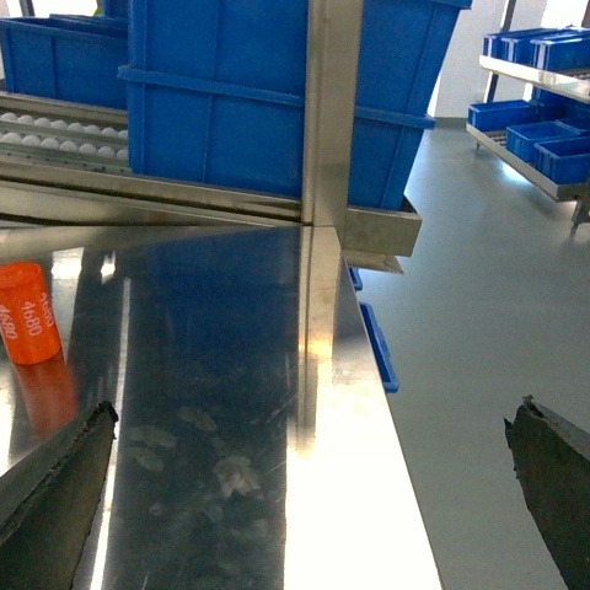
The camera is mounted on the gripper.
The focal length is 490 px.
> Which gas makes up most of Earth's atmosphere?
Nitrogen
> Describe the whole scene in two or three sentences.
A shiny metal work surface fills the left and centre, with a small orange object marked with white numbers standing near its left edge. Behind it are large blue plastic containers and a metal rack, and more blue bins sit on shelves at the upper right. A plain grey floor runs along the right side, and two dark gripper fingers reach in from the lower edges.
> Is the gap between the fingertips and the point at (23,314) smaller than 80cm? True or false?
True
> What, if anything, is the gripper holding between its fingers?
Nothing
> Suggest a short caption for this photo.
Steel workbench among blue plastic bins
